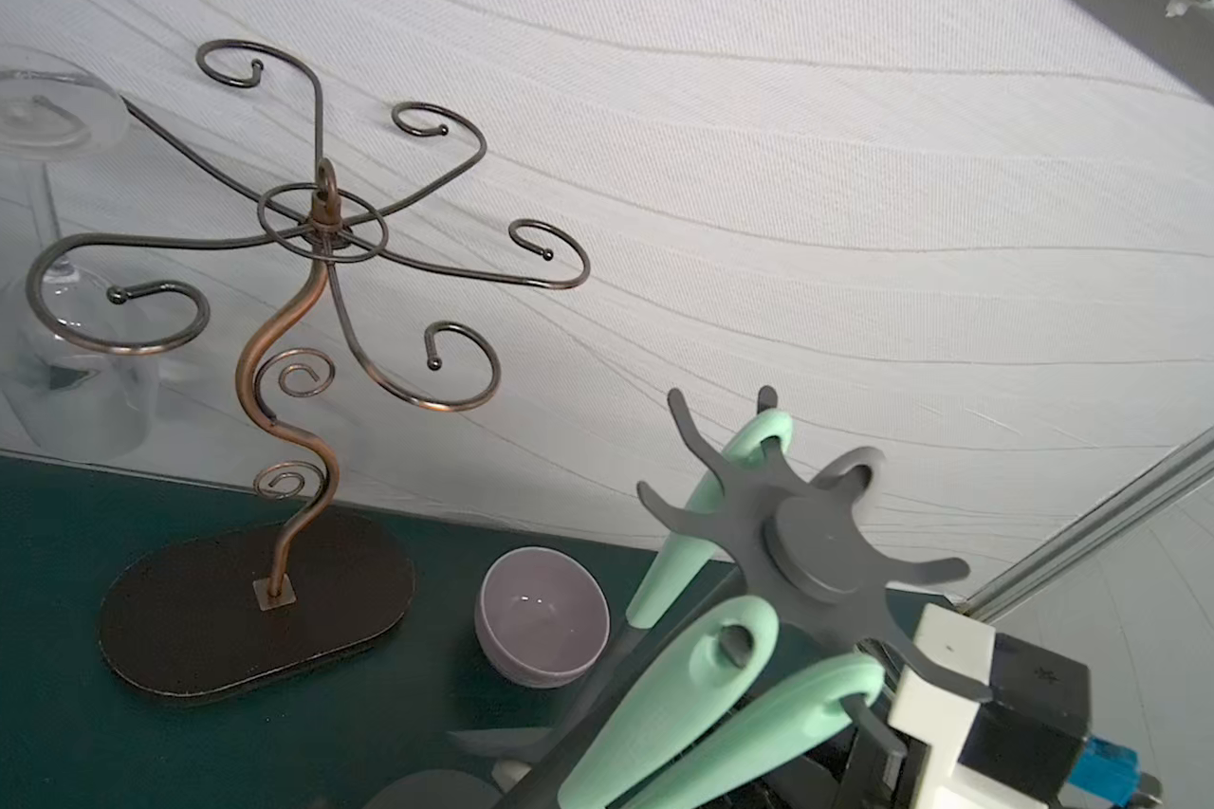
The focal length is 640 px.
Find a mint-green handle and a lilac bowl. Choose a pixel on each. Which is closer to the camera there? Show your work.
Mint-green handle: pixel (694, 683), depth ≈ 17.7 cm
Lilac bowl: pixel (542, 608), depth ≈ 56.8 cm
Compare the depths: 17.7 < 56.8
Closer to the camera: mint-green handle
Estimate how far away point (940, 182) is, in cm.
44.5
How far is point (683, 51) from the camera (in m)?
0.365
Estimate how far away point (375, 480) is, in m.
0.579
